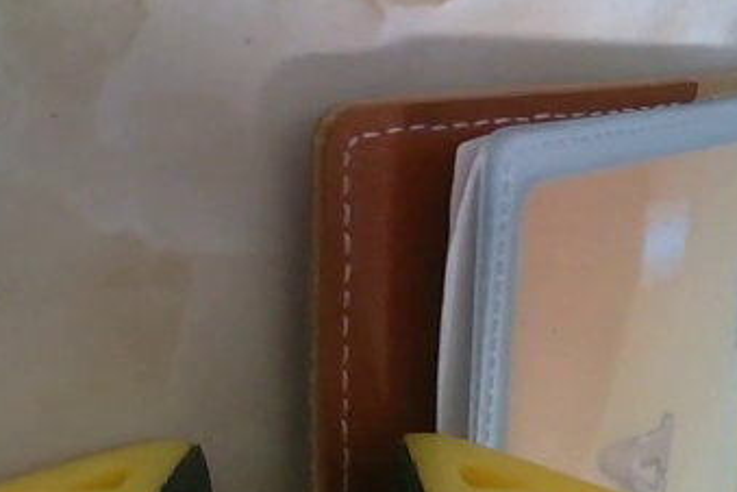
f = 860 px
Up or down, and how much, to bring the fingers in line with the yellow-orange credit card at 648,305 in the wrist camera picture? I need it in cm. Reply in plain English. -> Should be 1.1 cm up.
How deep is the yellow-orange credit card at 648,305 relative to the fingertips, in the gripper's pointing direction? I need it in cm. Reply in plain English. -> Something like 1.6 cm.
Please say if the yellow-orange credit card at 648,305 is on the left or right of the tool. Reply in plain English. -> Right!
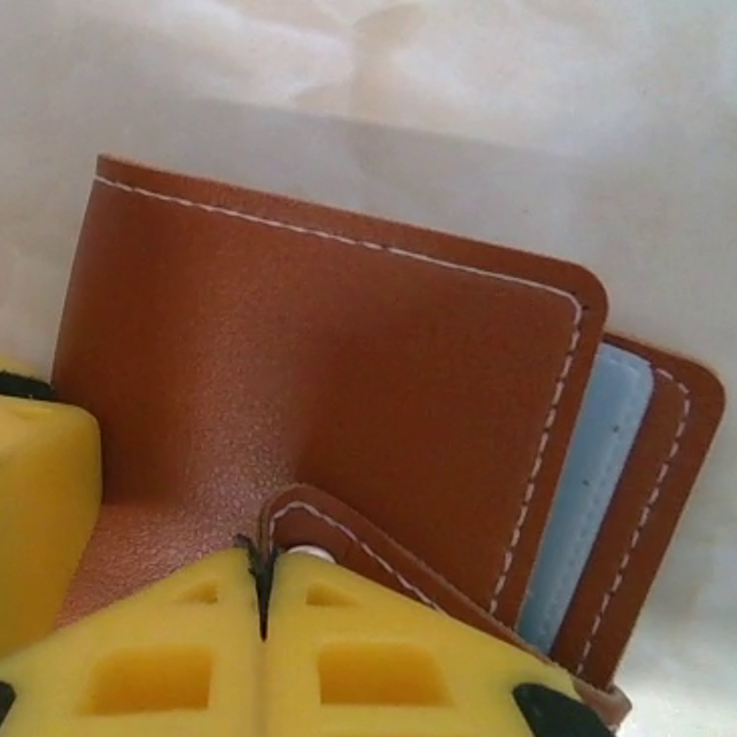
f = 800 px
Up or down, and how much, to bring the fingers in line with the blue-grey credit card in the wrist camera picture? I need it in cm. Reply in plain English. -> Should be 0.8 cm up.
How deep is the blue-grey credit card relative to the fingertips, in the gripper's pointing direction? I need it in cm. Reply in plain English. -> Something like 0.9 cm.
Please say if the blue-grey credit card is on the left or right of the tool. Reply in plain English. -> Right!
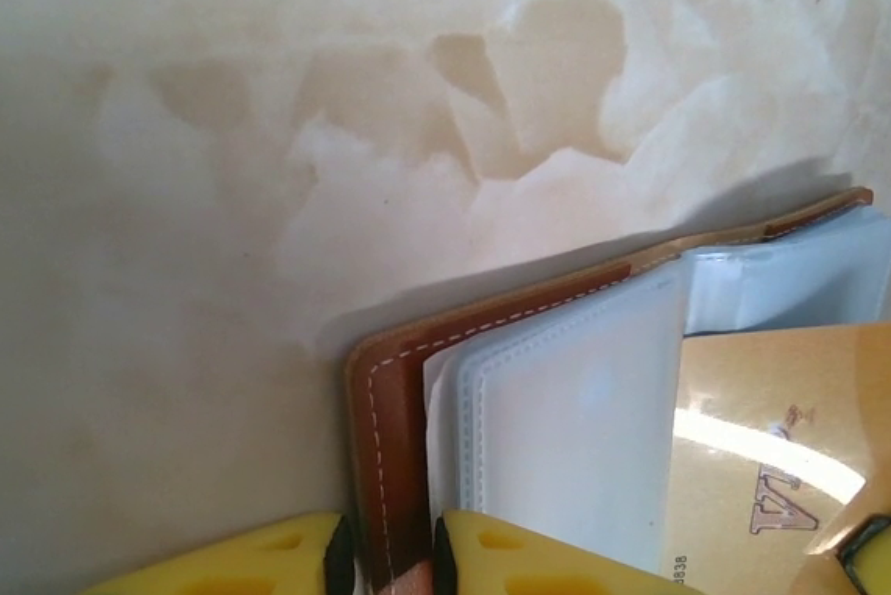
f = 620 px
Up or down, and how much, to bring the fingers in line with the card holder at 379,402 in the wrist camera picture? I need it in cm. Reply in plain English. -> Should be 2.5 cm up.
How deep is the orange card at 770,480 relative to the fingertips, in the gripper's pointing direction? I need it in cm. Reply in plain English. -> Something like 3.4 cm.
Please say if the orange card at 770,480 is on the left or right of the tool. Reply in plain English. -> Right!
